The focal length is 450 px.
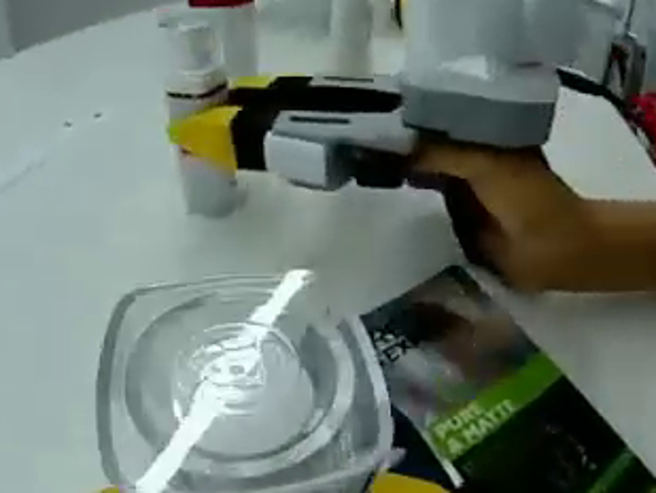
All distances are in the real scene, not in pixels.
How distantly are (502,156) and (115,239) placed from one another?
0.218 m

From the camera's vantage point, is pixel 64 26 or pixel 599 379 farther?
pixel 64 26

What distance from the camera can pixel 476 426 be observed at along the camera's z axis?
16.5 cm

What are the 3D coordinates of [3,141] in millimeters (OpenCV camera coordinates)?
(-329, -116, 368)

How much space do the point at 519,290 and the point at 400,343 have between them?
0.087 metres

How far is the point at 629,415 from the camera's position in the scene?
0.178 m

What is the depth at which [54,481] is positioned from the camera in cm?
13.1

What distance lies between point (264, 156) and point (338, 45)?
120mm

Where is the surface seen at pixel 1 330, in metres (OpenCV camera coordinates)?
(-0.167, 0.042, 0.184)

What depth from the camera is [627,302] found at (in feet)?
0.796

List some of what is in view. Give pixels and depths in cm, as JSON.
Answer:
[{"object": "pouch", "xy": [519, 430], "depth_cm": 16.4}]

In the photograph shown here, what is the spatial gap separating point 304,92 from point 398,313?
12.6 centimetres

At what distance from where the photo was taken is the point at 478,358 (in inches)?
7.61

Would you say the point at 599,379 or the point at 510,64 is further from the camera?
the point at 599,379

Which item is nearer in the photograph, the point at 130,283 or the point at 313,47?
the point at 130,283

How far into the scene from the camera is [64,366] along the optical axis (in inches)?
6.85

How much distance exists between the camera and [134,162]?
1.077 ft

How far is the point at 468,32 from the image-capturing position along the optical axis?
0.499 feet
